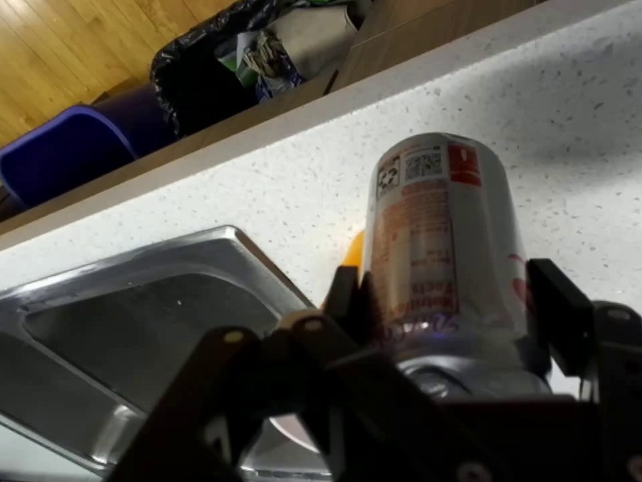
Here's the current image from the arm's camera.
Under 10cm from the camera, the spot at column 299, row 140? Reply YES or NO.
NO.

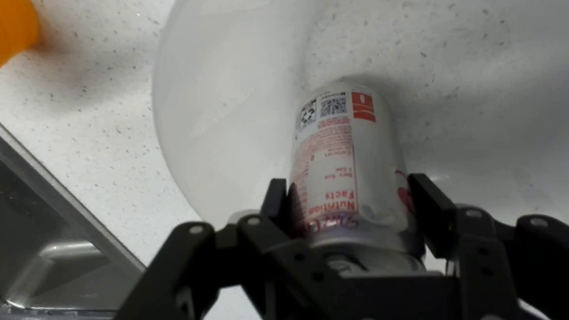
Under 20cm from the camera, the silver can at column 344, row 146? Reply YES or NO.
YES.

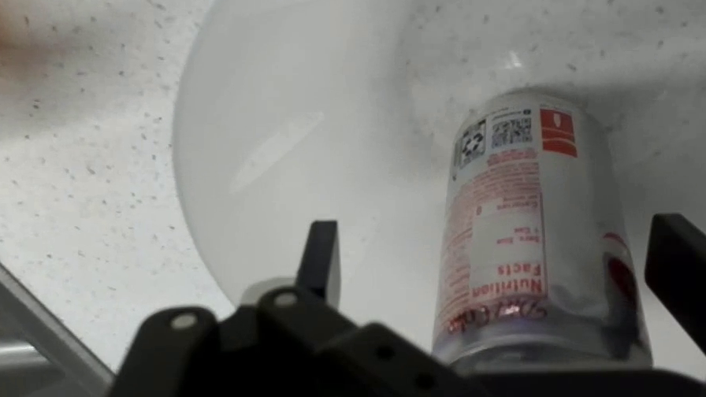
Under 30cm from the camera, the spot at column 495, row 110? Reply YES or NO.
YES.

